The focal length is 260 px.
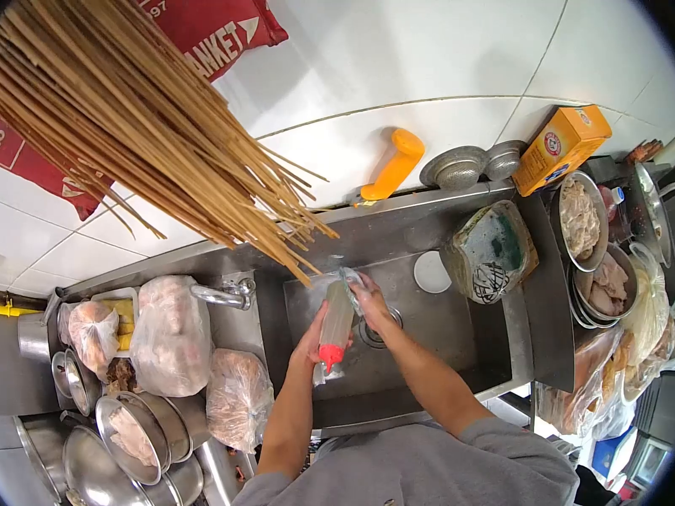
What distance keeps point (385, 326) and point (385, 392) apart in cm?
25.0

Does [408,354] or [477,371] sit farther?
[477,371]

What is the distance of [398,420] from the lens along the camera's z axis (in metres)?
0.434

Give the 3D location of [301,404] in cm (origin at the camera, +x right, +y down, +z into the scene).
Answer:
(-6.2, 27.9, 41.8)

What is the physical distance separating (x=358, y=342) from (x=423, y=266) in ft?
0.877

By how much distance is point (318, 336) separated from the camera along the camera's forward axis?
0.520 meters

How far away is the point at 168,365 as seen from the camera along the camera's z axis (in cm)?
34.2

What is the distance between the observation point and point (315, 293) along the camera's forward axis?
2.276ft

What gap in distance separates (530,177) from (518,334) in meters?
0.320

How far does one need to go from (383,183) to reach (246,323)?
1.261 ft

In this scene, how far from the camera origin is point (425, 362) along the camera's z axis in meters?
0.402

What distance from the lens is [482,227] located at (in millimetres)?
421

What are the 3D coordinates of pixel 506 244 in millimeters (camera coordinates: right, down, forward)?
(309, -15, 404)

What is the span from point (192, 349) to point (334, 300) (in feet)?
0.991

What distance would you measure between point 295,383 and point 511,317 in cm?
45.8

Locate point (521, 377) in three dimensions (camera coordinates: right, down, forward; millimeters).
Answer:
(393, 258, 402)

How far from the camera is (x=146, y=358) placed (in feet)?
1.143

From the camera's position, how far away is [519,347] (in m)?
0.425

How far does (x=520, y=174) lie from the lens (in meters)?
0.328

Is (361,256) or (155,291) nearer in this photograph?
(155,291)
